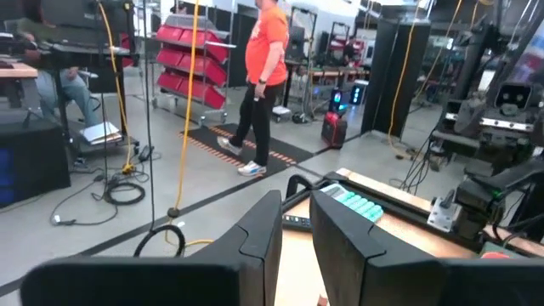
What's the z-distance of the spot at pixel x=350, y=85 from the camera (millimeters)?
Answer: It's about 5494 mm away.
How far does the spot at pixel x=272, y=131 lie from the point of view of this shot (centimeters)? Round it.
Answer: The camera is 387 cm from the spot at pixel x=272, y=131.
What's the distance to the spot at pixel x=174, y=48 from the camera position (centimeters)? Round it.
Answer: Approximately 374 cm.
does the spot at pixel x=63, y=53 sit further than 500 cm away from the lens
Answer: no
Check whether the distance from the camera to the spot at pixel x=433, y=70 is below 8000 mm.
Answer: yes
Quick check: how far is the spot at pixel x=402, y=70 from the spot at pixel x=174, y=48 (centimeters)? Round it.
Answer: Estimated: 314 cm.
